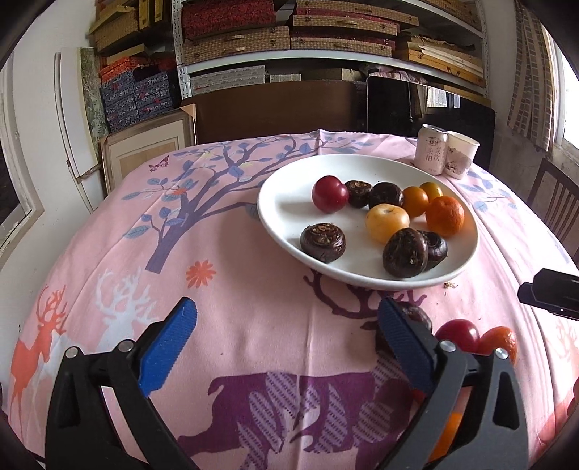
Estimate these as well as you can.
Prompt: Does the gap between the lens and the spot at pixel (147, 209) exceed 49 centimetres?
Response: no

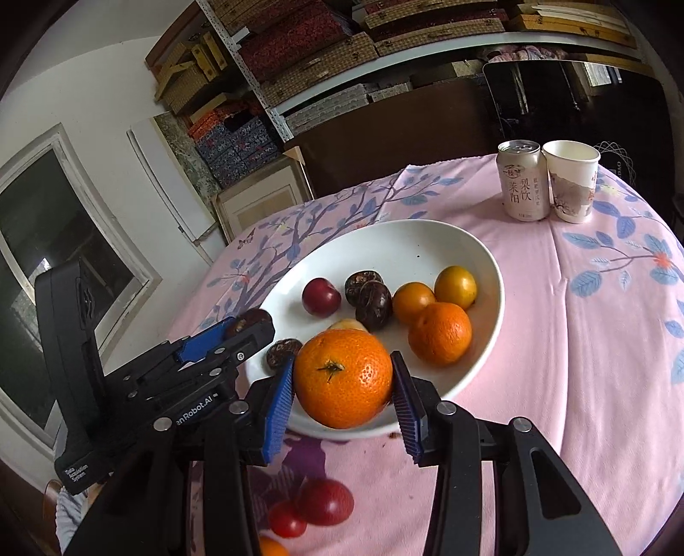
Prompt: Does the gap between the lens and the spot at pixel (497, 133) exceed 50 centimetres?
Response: yes

